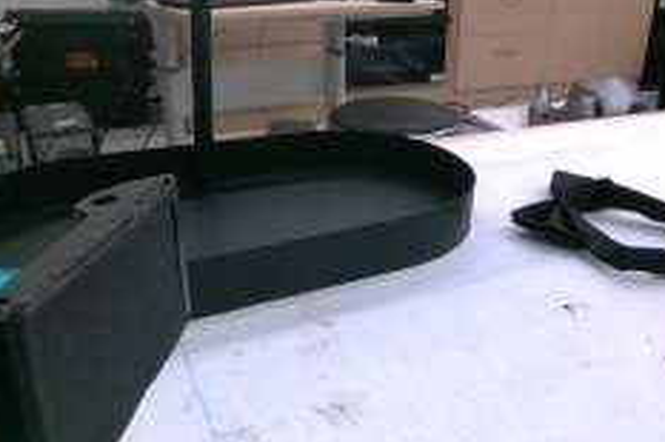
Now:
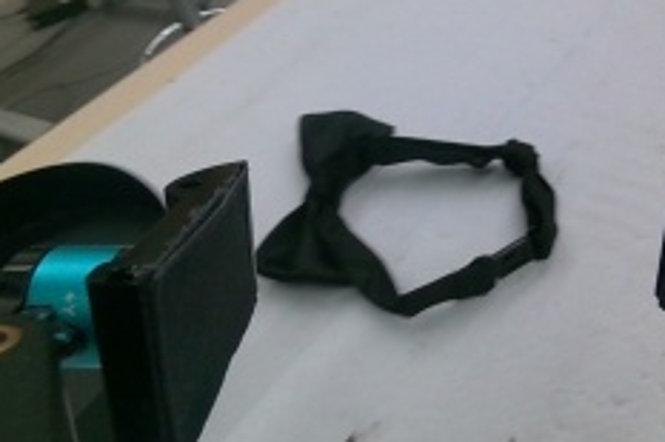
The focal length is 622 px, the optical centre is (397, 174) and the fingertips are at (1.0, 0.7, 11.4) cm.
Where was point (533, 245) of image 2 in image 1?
out of view
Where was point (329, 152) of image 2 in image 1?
[577, 183]
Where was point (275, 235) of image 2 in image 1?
[532, 206]
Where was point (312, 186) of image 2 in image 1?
[563, 193]
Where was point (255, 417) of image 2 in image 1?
[499, 280]
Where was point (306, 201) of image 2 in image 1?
[558, 198]
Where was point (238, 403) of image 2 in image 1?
[485, 271]
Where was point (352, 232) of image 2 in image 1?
[589, 219]
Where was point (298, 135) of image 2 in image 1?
[552, 176]
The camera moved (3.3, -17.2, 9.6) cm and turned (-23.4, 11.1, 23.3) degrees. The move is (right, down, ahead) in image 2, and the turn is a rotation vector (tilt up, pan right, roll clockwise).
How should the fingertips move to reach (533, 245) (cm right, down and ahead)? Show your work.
Same point in image 1: out of view, so can't triangulate
Depth ≈ 23.8 cm
Right of the camera = (x − centre x) × depth / focal length = (533 − 397) × 23.8 / 622 = 5.2 cm
Down from the camera = (y − centre y) × depth / focal length = (245 − 174) × 23.8 / 622 = 2.7 cm
From the fingertips = (right, down, depth) − fingertips = (5.2, 2.7, 23.8) − (1.0, 0.7, 11.4) = (4.2, 2.0, 12.4) cm
Is that point where the fingertips would close? no
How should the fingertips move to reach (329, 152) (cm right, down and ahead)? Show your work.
Same point in image 1: (577, 183)
Lens distortion: small
Corrected for the turn = (577, 183) rotated by (23.4, -11.1, -23.3) degrees = (399, -128)
Parallax in y = -128 − 152 = -280 px
Pixels from centre = -128 − 174 = -302 px
Depth = (focal length × move down − pixels from centre × move ahead) / parallax = (622 × (-17.2) − (-302) × 9.6) / (-280) = (-10698.4 − (-2899.2)) / (-280) = -7799.2 / (-280) = 27.9 cm
Right of the camera = (x − centre x) × depth / focal length = (329 − 397) × 27.9 / 622 = -3.1 cm
Down from the camera = (y − centre y) × depth / focal length = (152 − 174) × 27.9 / 622 = -1.0 cm
From the fingertips = (right, down, depth) − fingertips = (-3.1, -1.0, 27.9) − (1.0, 0.7, 11.4) = (-4.1, -1.7, 16.5) cm
Is that point where the fingertips would close? no
